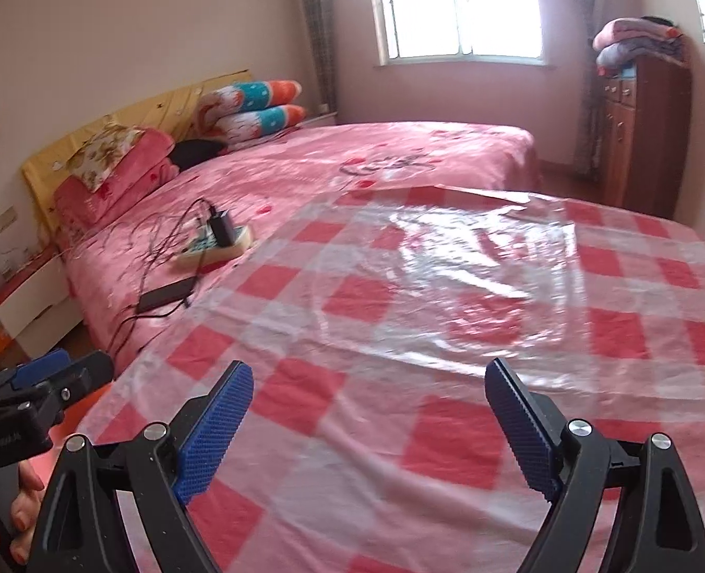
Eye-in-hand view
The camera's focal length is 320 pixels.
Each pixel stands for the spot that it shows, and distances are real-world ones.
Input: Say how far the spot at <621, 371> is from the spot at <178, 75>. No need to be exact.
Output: Close to 2.7 meters.
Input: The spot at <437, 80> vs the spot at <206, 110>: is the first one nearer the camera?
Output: No.
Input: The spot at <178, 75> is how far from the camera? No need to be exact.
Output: Close to 1.7 meters.
